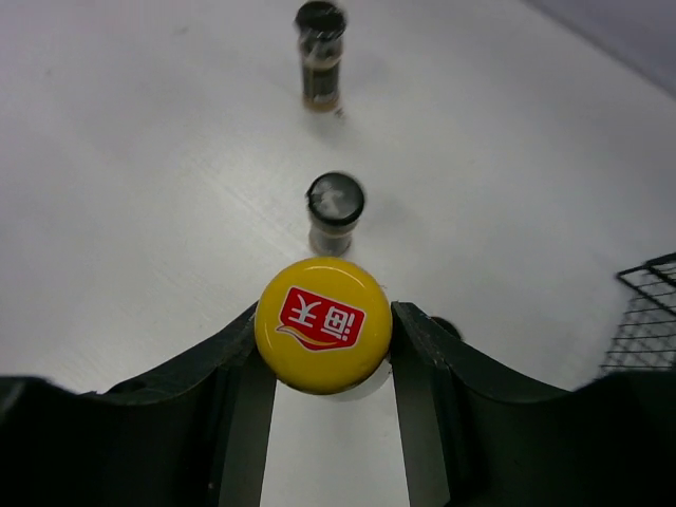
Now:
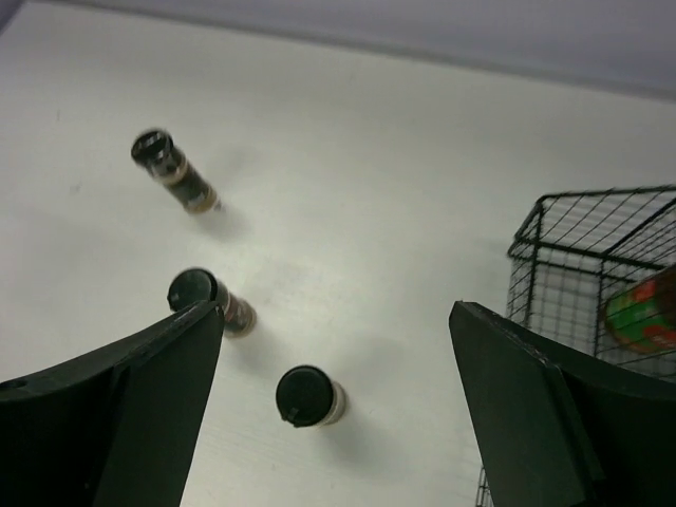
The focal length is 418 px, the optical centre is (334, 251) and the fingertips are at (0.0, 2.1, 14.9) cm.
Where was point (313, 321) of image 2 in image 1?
[411, 272]
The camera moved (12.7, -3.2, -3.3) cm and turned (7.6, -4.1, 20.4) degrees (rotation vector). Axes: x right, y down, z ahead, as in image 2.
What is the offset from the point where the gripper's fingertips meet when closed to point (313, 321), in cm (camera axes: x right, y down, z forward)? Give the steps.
In image 1: (411, 272)
Lens distortion: small
Without the rotation = (411, 272) rotated by (-7.6, 4.1, -20.4) degrees = (455, 293)
Parallax in x = 455 - 313 = 142 px
Pixels from centre = 455 - 334 = 121 px
Depth = (focal length · move right - pixels from centre · move ahead) / parallax = (418 · 12.7 - 121 · (-3.3)) / 142 = (5308.6 - (-399.3)) / 142 = 5707.9 / 142 = 40.2 cm
Right of the camera = (x - centre x) · depth / focal length = (313 - 334) · 40.2 / 418 = -2.0 cm
Down from the camera = (y - centre y) · depth / focal length = (321 - 251) · 40.2 / 418 = 6.7 cm
From the fingertips = (right, down, depth) - fingertips = (-2.0, 6.7, 40.2) - (0.0, 2.1, 14.9) = (-2.0, 4.6, 25.3) cm
Is that point where the fingertips would close? no
